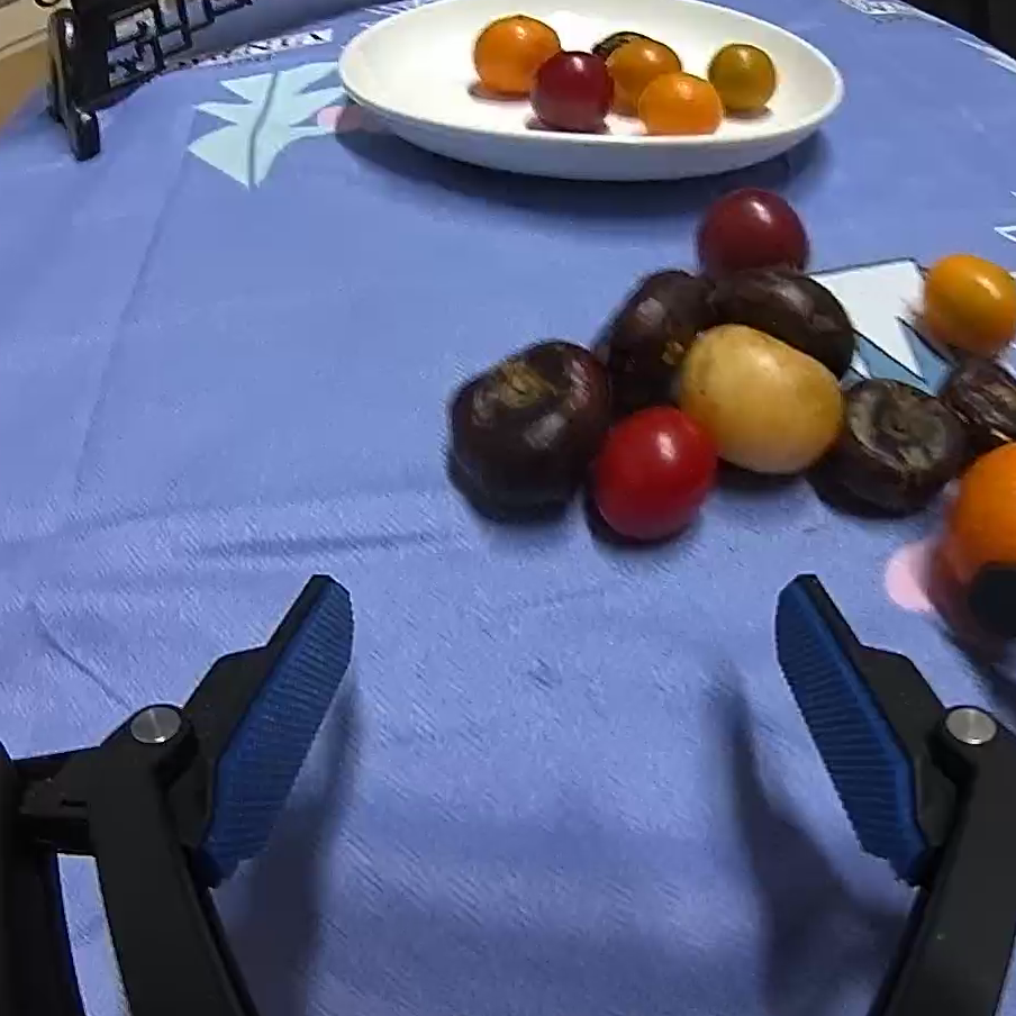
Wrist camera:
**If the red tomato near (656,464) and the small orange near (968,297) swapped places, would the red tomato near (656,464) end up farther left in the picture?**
No

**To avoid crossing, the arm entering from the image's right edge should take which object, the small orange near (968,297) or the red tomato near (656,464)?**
The small orange

